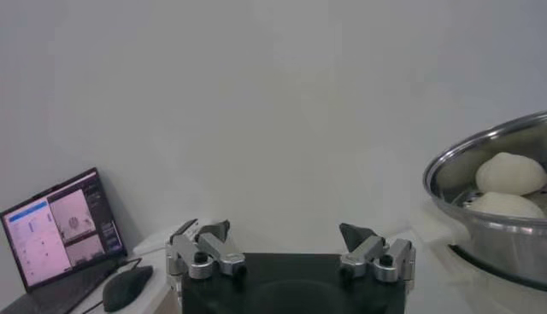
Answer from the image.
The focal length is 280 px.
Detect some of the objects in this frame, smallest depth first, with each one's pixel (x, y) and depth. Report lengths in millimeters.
- metal steamer pot: [514, 248], 253 mm
- white steamed bun: [493, 202], 316 mm
- white steamed bun: [506, 172], 379 mm
- black computer mouse: [121, 290], 471 mm
- black laptop: [65, 240], 765 mm

